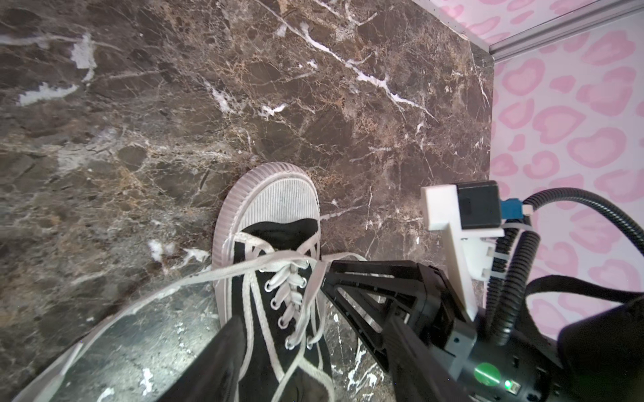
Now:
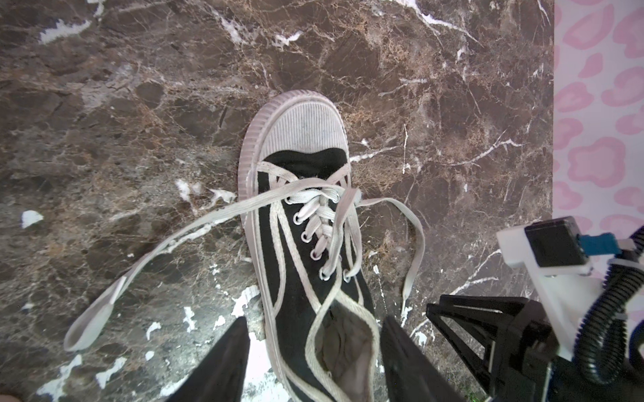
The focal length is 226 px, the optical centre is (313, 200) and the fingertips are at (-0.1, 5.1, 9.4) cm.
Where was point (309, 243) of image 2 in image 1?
[277, 311]
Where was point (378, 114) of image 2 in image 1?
[348, 177]
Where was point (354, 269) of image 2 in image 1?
[317, 335]
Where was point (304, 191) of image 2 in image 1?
[277, 262]
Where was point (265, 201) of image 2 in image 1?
[239, 271]
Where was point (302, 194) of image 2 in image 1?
[274, 264]
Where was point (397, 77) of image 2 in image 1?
[366, 146]
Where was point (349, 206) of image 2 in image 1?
[319, 284]
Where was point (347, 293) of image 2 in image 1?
[308, 360]
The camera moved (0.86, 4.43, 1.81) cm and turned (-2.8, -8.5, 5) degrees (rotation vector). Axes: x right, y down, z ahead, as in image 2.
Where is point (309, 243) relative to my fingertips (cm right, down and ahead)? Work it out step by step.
In image 1: (277, 311)
Lens distortion: small, but non-square pixels can throw off triangulation
Depth ~ 16.7 cm
Right of the camera ~ -0.3 cm
Down from the camera ~ 3.0 cm
From the fingertips = (right, down, depth) - fingertips = (-0.3, 3.0, 16.7) - (-0.1, 5.1, 9.4) = (-0.2, -2.1, 7.3) cm
Would the fingertips close on that exact spot? no
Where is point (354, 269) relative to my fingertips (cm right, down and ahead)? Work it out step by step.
In image 1: (317, 335)
Lens distortion: small, but non-square pixels can throw off triangulation
Depth ~ 17.0 cm
Right of the camera ~ 3.1 cm
Down from the camera ~ 4.8 cm
From the fingertips = (right, down, depth) - fingertips = (3.1, 4.8, 17.0) - (-0.1, 5.1, 9.4) = (3.2, -0.3, 7.6) cm
Would the fingertips close on that exact spot? no
